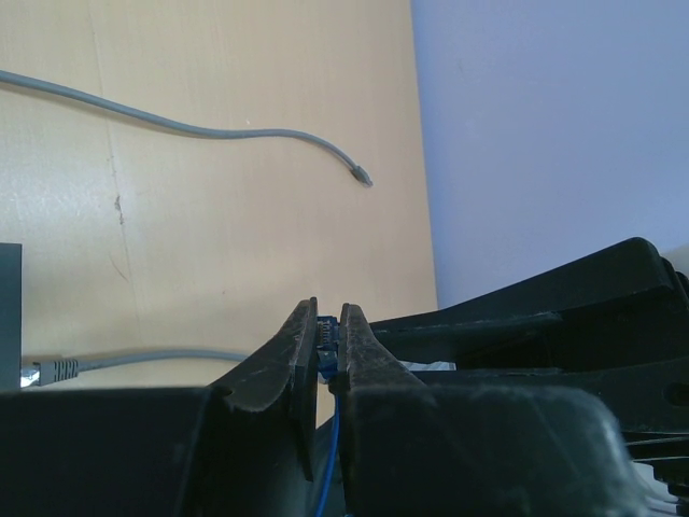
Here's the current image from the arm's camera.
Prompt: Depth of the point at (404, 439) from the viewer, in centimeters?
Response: It's about 3.1 centimeters away.

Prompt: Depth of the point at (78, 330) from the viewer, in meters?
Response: I'd say 0.266 meters.

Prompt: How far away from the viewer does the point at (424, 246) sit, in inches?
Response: It's about 30.6 inches away.

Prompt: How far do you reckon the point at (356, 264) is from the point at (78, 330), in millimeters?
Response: About 355 millimeters.

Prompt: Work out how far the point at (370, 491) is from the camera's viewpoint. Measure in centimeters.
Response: About 3.0 centimeters from the camera.

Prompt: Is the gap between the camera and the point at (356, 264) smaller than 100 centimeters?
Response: yes

